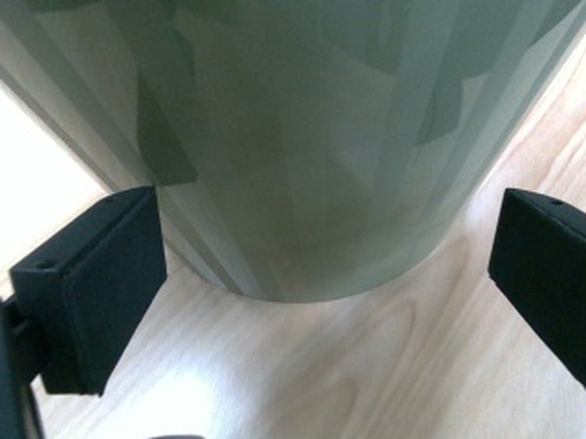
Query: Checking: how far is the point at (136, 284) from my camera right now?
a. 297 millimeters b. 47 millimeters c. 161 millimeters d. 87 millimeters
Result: d
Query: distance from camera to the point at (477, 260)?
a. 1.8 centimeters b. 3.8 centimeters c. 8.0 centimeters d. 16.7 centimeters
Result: d
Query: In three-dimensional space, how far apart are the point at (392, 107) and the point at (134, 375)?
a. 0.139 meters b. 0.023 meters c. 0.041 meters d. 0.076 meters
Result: a
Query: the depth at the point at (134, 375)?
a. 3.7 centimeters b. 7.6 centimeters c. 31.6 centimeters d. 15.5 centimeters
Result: d
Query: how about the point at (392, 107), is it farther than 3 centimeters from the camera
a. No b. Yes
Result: b
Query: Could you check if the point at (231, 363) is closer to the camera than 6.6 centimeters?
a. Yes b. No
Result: b
